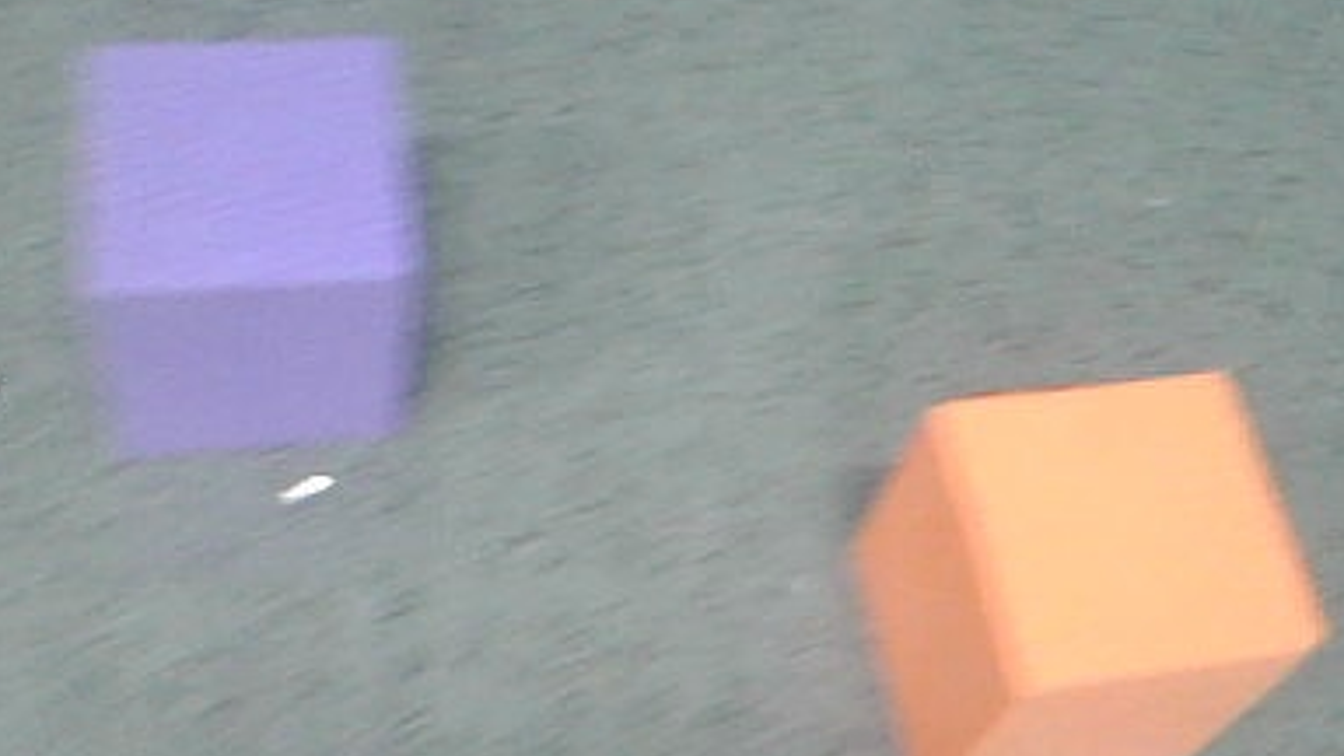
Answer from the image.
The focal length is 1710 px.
Is the purple cube @ <250, 274> less than 0.1 m wide from edge to edge?
(1) No
(2) Yes
(2) Yes
To get the orange cube @ <1090, 589> over to the purple cube @ <250, 274>, would it have to go right or left in the image?
(1) right
(2) left
(2) left
From the purple cube @ <250, 274>, which vertical direction in the image leads to the orange cube @ <1090, 589>? Choose up or down.
(1) down
(2) up
(1) down
